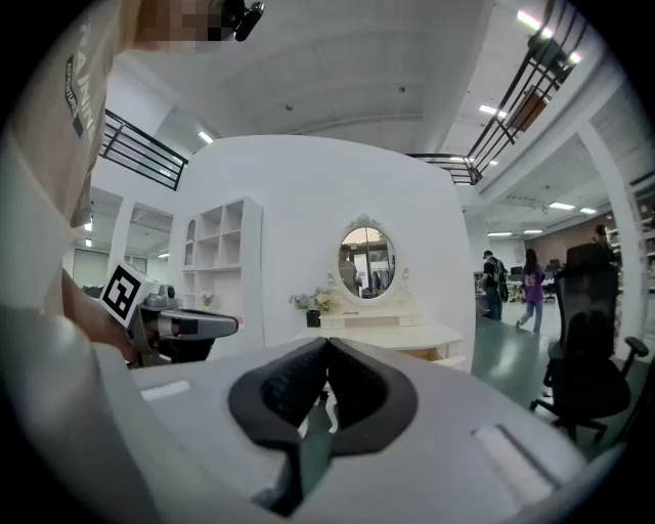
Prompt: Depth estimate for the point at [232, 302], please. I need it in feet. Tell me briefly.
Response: About 4.8 feet.

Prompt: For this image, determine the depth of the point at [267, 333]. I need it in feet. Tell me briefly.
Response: Estimated at 4.5 feet.

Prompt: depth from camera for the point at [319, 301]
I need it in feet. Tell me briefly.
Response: 3.7 feet or so.

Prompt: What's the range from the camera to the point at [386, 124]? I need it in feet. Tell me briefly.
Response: Roughly 12.1 feet.

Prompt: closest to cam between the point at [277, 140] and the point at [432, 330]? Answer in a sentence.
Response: The point at [432, 330] sits closer.

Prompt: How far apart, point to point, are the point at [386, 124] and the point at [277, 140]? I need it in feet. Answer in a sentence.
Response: The distance is about 13.6 feet.

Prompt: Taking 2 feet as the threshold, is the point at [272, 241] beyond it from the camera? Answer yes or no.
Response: yes

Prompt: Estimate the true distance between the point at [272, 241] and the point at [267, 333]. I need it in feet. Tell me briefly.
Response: Around 3.0 feet, point to point.

